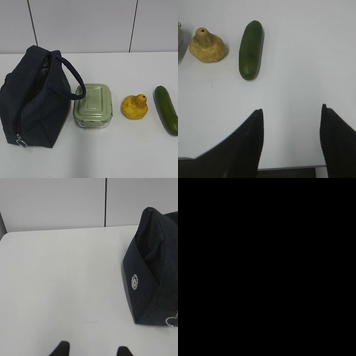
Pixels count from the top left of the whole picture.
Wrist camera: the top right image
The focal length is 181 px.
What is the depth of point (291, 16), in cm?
54.0
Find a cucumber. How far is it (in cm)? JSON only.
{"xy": [250, 50], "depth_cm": 40.9}
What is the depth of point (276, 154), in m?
0.320
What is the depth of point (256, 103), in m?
0.376
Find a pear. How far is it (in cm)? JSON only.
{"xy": [206, 46], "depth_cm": 39.0}
